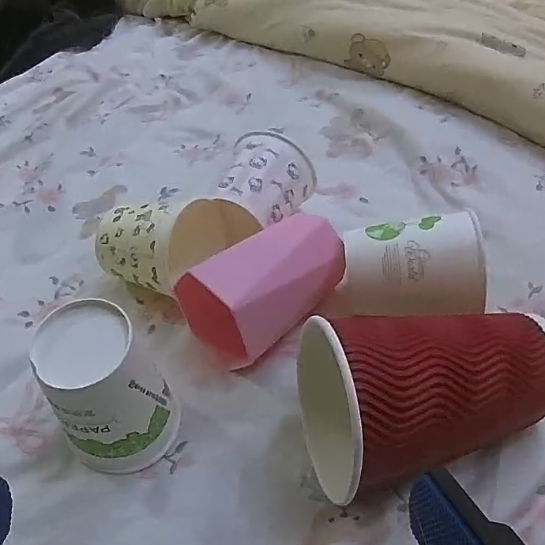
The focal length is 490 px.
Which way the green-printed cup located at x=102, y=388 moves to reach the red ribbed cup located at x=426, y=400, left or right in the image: right.
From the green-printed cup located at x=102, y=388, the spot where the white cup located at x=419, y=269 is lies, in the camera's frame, 165 mm right, 61 mm up and 38 mm forward.
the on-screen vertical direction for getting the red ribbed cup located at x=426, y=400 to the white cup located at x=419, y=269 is up
